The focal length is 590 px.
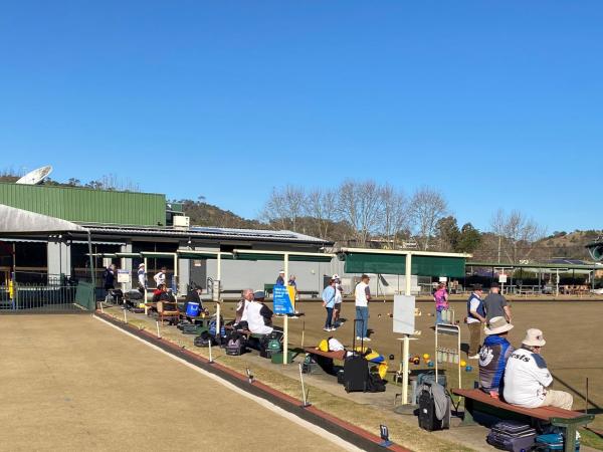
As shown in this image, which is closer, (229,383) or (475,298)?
(229,383)

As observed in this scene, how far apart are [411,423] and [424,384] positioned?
24.3 inches

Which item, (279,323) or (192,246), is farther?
(192,246)

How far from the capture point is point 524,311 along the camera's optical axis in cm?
3025

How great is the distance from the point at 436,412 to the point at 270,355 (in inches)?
230

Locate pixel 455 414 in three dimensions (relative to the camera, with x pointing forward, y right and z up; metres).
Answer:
(7.65, 2.01, -2.45)

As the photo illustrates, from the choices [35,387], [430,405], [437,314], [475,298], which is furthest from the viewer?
[437,314]

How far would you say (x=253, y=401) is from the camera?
9000 mm

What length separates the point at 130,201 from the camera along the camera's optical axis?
41469 mm

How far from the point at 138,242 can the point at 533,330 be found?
30599 millimetres

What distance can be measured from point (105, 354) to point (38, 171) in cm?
3509

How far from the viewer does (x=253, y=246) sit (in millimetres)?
37156

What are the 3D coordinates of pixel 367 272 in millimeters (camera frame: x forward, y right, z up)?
(8383, 939, -667)

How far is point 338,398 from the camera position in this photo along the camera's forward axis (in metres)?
8.73

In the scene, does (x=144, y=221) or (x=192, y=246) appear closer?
(x=192, y=246)

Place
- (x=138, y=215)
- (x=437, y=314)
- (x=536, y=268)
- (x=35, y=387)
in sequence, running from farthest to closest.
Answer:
1. (x=536, y=268)
2. (x=138, y=215)
3. (x=437, y=314)
4. (x=35, y=387)

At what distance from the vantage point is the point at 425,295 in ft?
152

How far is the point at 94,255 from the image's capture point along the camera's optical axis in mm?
31484

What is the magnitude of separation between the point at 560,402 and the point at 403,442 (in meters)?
1.72

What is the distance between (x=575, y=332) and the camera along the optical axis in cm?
1980

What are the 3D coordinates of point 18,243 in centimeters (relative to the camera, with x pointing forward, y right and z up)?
(3291, -1585, -99)

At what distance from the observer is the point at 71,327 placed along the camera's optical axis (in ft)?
60.5

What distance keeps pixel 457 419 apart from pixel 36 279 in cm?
2407
